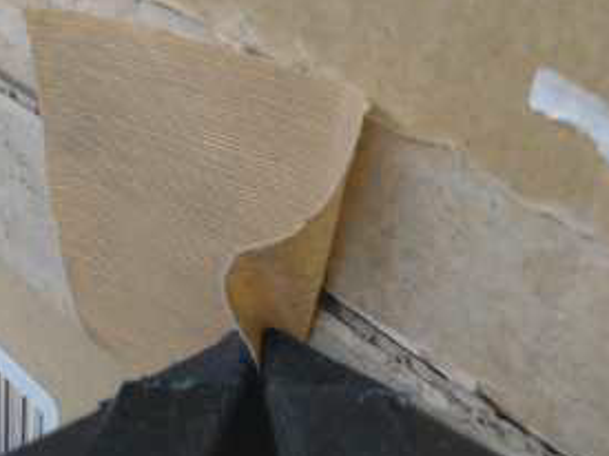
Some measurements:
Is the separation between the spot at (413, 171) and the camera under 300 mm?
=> yes
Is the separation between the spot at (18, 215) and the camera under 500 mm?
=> yes
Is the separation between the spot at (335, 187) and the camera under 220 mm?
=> yes
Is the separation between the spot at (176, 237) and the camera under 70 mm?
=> no
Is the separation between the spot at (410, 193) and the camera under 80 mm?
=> no
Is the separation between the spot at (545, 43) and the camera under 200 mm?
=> yes
